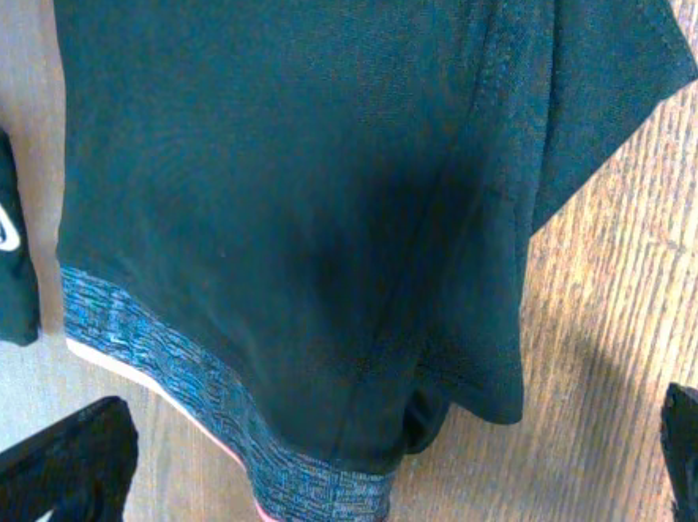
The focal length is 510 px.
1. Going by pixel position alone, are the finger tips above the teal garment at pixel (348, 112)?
no
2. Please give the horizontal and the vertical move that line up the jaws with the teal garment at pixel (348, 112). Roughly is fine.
9 mm to the left and 43 mm up
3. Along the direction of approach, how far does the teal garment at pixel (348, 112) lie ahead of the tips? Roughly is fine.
73 mm
